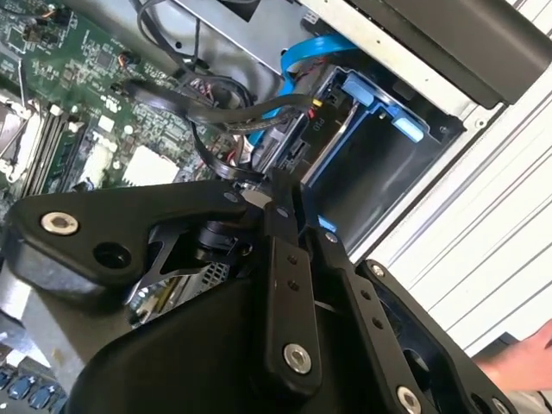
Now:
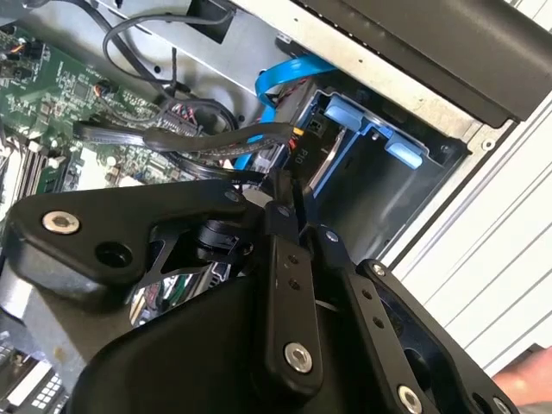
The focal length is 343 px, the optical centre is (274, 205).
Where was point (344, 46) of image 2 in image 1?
[365, 27]
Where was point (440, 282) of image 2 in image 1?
[427, 267]
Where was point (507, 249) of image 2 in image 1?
[491, 239]
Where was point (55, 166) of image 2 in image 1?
[74, 130]
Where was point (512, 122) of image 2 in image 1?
[502, 104]
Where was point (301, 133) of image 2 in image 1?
[320, 104]
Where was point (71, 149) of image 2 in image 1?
[90, 115]
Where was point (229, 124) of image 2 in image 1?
[244, 101]
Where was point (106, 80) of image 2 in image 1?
[129, 51]
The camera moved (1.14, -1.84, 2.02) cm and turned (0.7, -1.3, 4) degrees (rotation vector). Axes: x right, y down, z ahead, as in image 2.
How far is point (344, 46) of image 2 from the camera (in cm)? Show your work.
In image 1: (365, 27)
Lens distortion: small
With the camera's turn undone = (365, 27) rotated by (-0.7, 1.3, -4) degrees = (360, 25)
Parallax in y = 25 - 46 = -21 px
Pixels from centre = 25 - 205 = -180 px
Depth = (focal length * move down - pixels from centre * move ahead) / parallax = (343 * (-1.84) - (-180) * 2.02) / (-21) = (-631.12 - (-363.6)) / (-21) = -267.52 / (-21) = 12.7 cm
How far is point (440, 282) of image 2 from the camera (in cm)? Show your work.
In image 1: (427, 267)
Lens distortion: small
With the camera's turn undone = (427, 267) rotated by (-0.7, 1.3, -4) degrees = (441, 261)
Parallax in y = 261 - 282 = -21 px
Pixels from centre = 261 - 205 = 56 px
Depth = (focal length * move down - pixels from centre * move ahead) / parallax = (343 * (-1.84) - 56 * 2.02) / (-21) = (-631.12 - 113.12) / (-21) = -744.24 / (-21) = 35.4 cm
